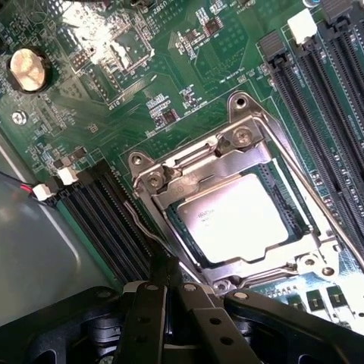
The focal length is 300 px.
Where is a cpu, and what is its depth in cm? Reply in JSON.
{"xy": [234, 216], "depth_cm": 14.3}
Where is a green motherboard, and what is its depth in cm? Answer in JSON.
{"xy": [127, 113], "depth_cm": 14.7}
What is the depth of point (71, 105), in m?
0.154
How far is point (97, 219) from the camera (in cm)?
17.2
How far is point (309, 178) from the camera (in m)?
0.131
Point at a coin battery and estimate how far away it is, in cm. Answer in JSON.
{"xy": [30, 69], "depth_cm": 14.7}
